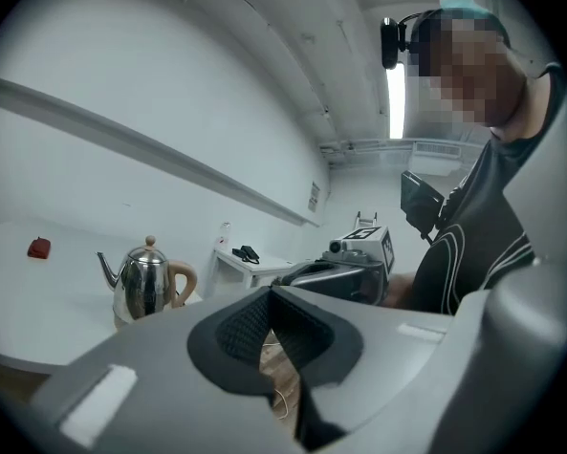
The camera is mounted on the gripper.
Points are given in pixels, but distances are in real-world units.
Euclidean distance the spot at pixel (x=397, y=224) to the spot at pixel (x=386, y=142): 1.6 m
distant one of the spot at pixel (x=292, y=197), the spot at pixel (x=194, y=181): The spot at pixel (x=292, y=197)
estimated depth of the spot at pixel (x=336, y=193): 3.2 m
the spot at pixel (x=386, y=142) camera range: 2.1 m
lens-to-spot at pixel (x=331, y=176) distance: 3.3 m
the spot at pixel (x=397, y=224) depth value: 2.5 m
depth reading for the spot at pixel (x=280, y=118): 1.6 m
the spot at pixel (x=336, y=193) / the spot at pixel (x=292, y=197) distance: 1.6 m
